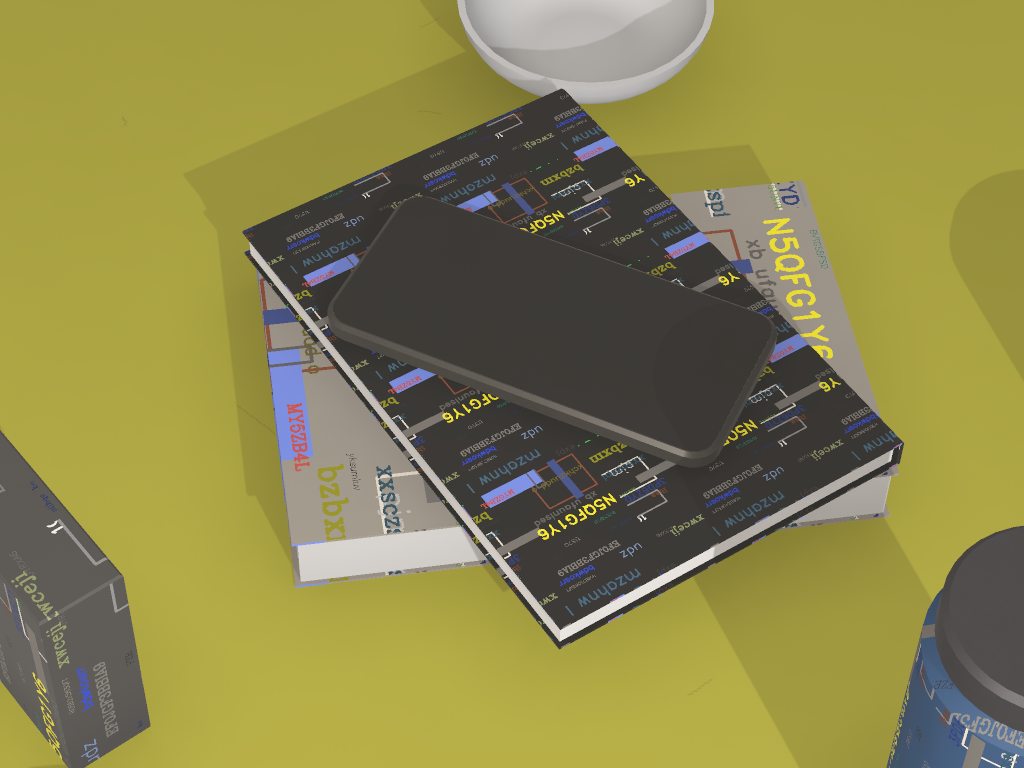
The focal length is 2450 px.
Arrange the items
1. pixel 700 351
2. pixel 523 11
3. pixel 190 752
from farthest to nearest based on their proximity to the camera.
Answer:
pixel 523 11, pixel 700 351, pixel 190 752

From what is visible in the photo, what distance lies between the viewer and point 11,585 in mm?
737

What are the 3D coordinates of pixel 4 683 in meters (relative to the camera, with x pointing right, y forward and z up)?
(-0.168, 0.813, -0.099)

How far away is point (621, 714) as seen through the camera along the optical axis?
81.3 centimetres

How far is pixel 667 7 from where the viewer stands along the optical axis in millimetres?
1022

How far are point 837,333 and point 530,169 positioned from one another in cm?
13.2

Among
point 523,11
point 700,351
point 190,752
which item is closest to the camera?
point 190,752

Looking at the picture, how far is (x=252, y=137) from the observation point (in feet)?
3.228

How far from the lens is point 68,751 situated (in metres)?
0.783

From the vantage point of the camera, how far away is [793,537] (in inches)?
33.88

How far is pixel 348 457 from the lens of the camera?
848 mm

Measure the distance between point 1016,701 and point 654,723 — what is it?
184 millimetres

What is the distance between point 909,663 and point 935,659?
0.499 ft

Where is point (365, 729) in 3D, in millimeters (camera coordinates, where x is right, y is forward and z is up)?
(-48, 808, -114)

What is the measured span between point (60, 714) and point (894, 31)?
47.3cm

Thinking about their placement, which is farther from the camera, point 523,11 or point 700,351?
point 523,11

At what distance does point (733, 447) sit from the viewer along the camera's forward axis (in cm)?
83.8

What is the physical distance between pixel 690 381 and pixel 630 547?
0.227ft

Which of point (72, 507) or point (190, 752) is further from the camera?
point (72, 507)

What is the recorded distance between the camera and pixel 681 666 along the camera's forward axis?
0.825m

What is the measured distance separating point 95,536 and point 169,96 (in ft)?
0.728

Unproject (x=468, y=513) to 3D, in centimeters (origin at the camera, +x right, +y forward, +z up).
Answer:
(-1.5, 81.8, -4.3)
